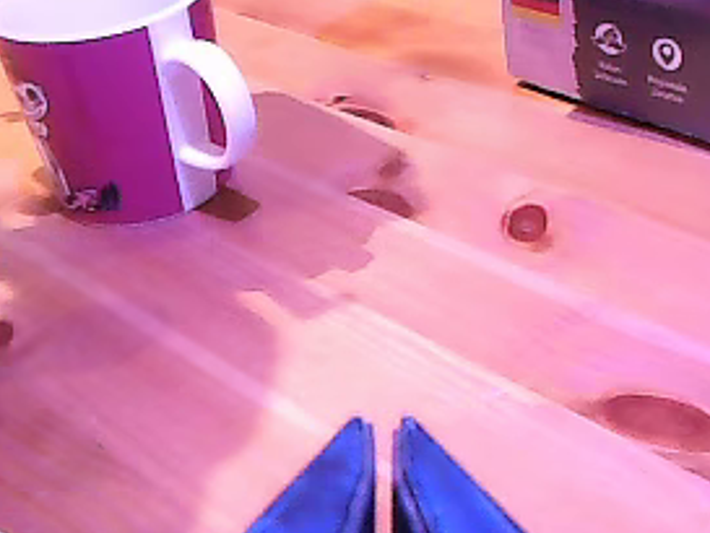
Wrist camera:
Q: depth from camera for the cup at (115, 81)
A: 42.5 cm
Q: I wonder if pixel (555, 471) is further away from the camera than pixel (63, 178).
A: no
Q: Is pixel (682, 510) nearer to the point the photo was taken from than pixel (217, 331)?
A: yes
Q: Is pixel (677, 380) nearer the camera than pixel (284, 237) is?
A: yes
